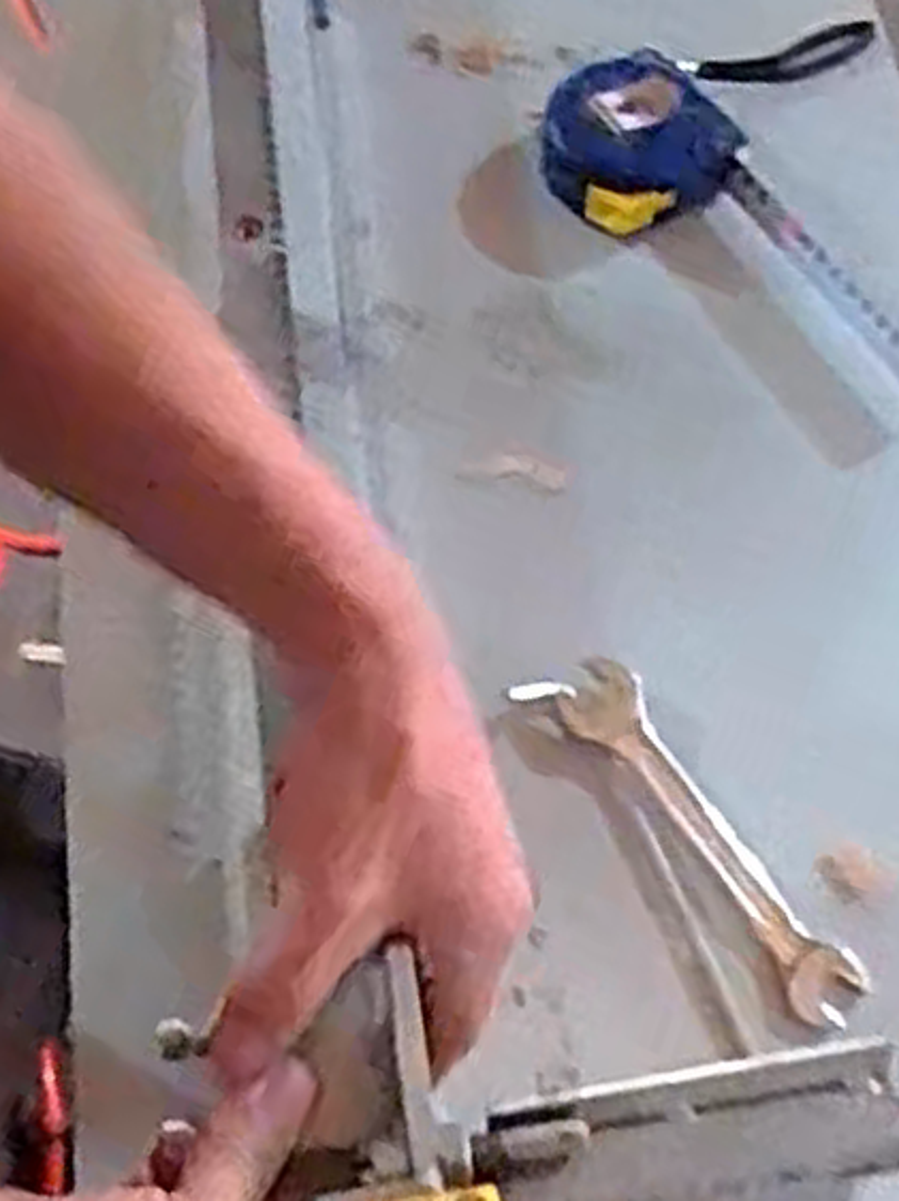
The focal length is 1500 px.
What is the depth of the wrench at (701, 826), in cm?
54.5
